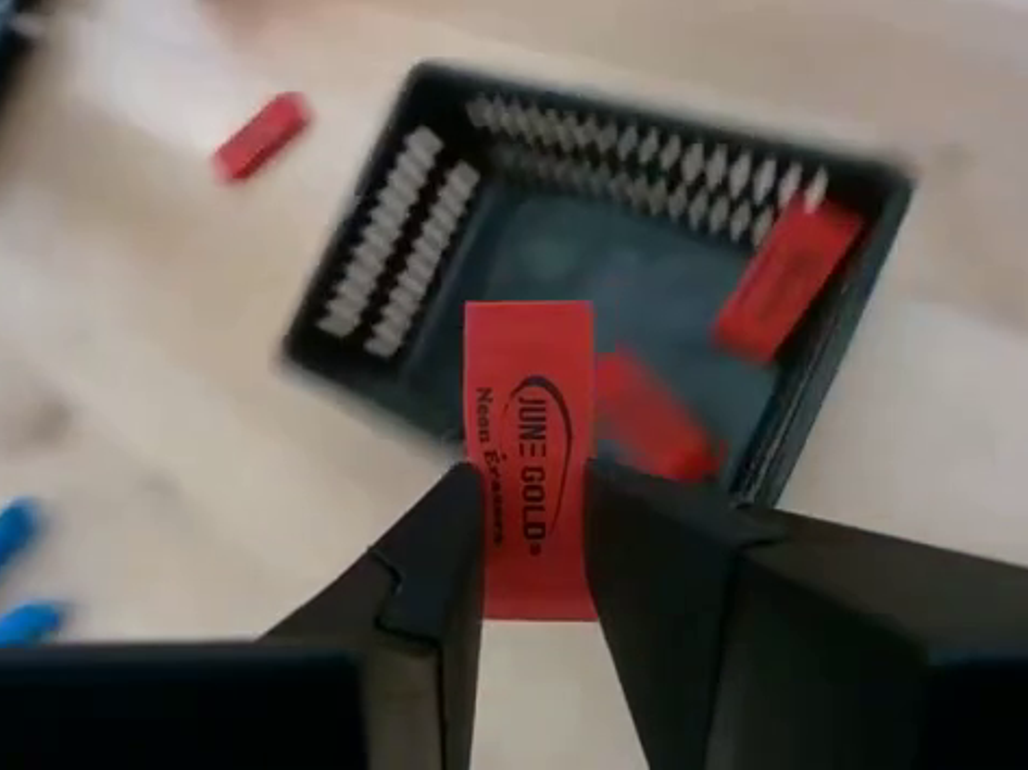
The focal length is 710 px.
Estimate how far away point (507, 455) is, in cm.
10.7
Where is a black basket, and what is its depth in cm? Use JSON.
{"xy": [546, 194], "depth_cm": 26.1}
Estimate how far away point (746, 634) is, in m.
0.06
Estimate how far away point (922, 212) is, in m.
0.21
